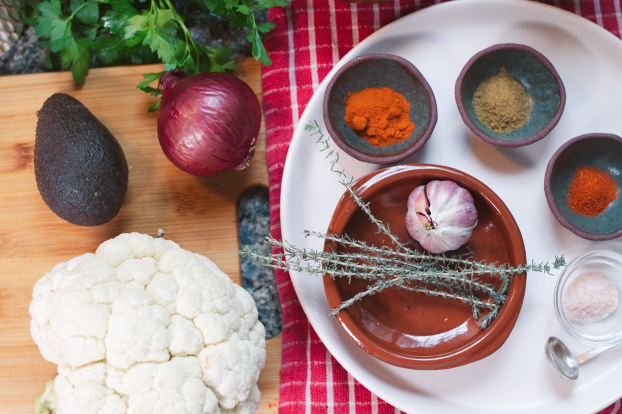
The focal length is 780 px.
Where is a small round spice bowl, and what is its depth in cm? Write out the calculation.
Pixel: (510, 94)
Endpoints: (456, 81), (562, 109)
Size in pixels = √((562 - 456)² + (109 - 81)²) = 110 px
True size ≈ 8.0 cm
Depth = focal length · true size / size in pixels = 780 · 8.0 / 110 = 56.7 cm
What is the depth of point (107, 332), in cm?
50.0
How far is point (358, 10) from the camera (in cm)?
59.6
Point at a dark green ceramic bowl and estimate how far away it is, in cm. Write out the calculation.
Pixel: (379, 78)
Endpoints: (326, 89), (435, 120)
Size in pixels = √((435 - 326)² + (120 - 89)²) = 113 px
True size ≈ 8.3 cm
Depth = focal length · true size / size in pixels = 780 · 8.3 / 113 = 57.3 cm
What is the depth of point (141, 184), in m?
0.600
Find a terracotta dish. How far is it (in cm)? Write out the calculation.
Pixel: (411, 311)
Endpoints: (406, 166), (438, 367)
Size in pixels = √((438 - 406)² + (367 - 166)²) = 204 px
True size ≈ 14.4 cm
Depth = focal length · true size / size in pixels = 780 · 14.4 / 204 = 55.1 cm
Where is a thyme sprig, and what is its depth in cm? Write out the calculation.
Pixel: (397, 260)
Endpoints: (245, 248), (563, 265)
Size in pixels = √((563 - 245)² + (265 - 248)²) = 318 px
True size ≈ 22.0 cm
Depth = focal length · true size / size in pixels = 780 · 22.0 / 318 = 54.0 cm
